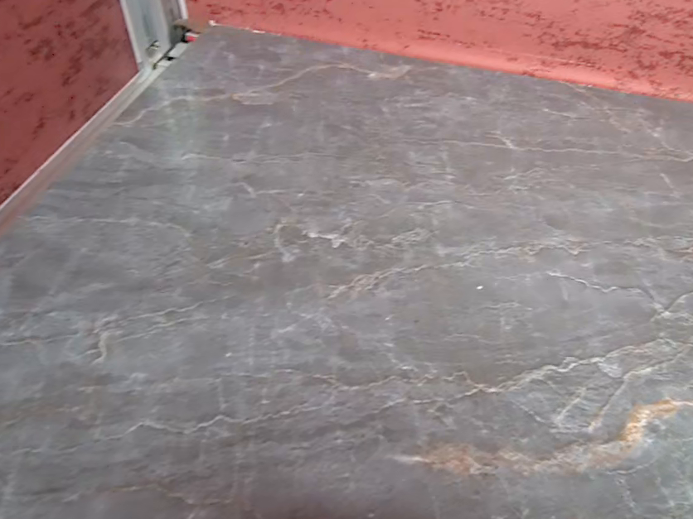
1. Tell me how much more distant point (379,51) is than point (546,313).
0.21m
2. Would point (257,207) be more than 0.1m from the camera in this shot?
yes
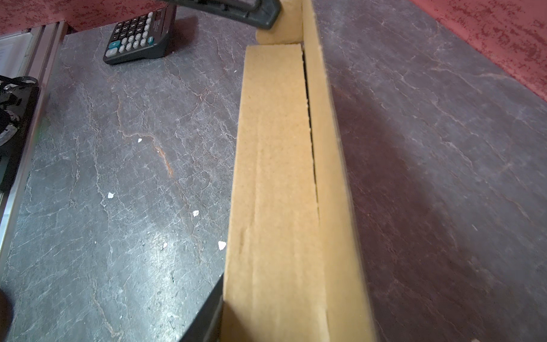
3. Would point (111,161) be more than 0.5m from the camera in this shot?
no
